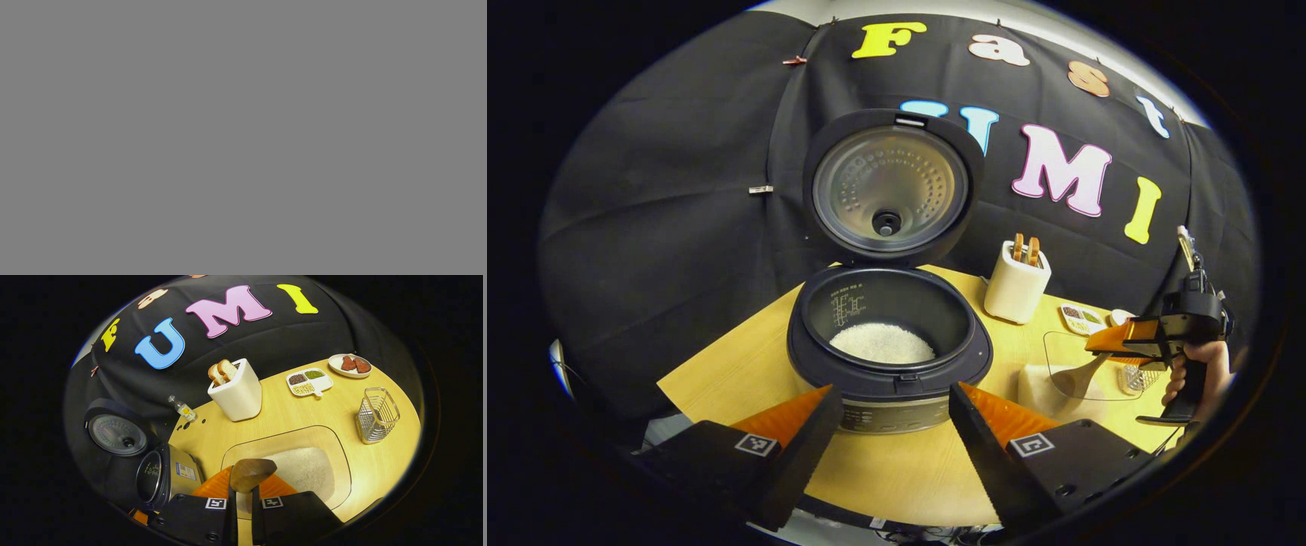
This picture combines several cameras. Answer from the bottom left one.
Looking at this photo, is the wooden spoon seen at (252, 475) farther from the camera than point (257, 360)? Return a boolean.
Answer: false
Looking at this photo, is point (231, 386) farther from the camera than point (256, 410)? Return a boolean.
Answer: false
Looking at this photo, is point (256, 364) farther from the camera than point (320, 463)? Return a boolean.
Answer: true
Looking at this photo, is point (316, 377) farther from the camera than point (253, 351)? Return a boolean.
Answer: false
